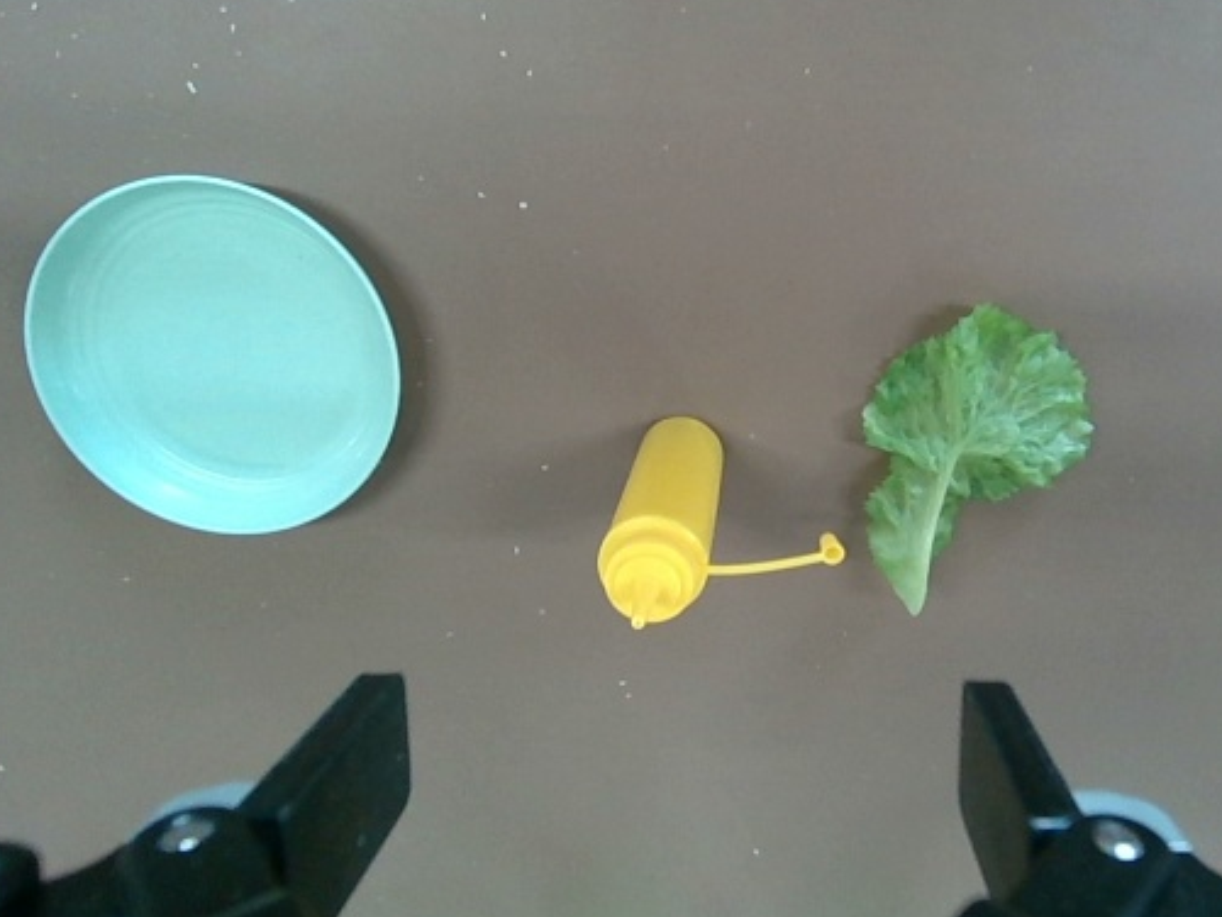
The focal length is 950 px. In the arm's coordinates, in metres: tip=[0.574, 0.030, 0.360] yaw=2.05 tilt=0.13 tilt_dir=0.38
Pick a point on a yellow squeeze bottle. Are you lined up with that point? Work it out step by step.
Yellow squeeze bottle: pixel (654, 559)
Going straight down, the gripper lands at: (736, 305)
Error right in the image: about -0.033 m
Error up in the image: about -0.078 m
Image right, in the arm's axes = (cos(yaw), sin(yaw)) = (cos(2.05), sin(2.05)) = (-0.461, 0.887)
Image up, in the arm's axes = (-sin(yaw), cos(yaw)) = (-0.887, -0.461)
Move = error right * image right + error up * image up = -0.033 * (-0.461, 0.887) + (-0.078) * (-0.887, -0.461) = (0.084, 0.007) m
New position = tip + move = (0.574, 0.030) + (0.084, 0.007) = (0.658, 0.037) m
Length of the move = sqrt(0.084^2 + 0.007^2) = 0.084 m
Lined up (within 0.02 m)? 0.084 >= 0.02, so no
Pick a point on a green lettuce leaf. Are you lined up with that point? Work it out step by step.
Green lettuce leaf: pixel (979, 415)
Going straight down, the gripper lands at: (736, 305)
Error right in the image: about 0.130 m
Error up in the image: about -0.057 m
Image right, in the arm's axes = (cos(yaw), sin(yaw)) = (cos(2.05), sin(2.05)) = (-0.461, 0.887)
Image up, in the arm's axes = (-sin(yaw), cos(yaw)) = (-0.887, -0.461)
Move = error right * image right + error up * image up = 0.130 * (-0.461, 0.887) + (-0.057) * (-0.887, -0.461) = (-0.009, 0.142) m
New position = tip + move = (0.574, 0.030) + (-0.009, 0.142) = (0.565, 0.172) m
Length of the move = sqrt((-0.009)^2 + 0.142^2) = 0.142 m
Lined up (within 0.02 m)? 0.142 >= 0.02, so no
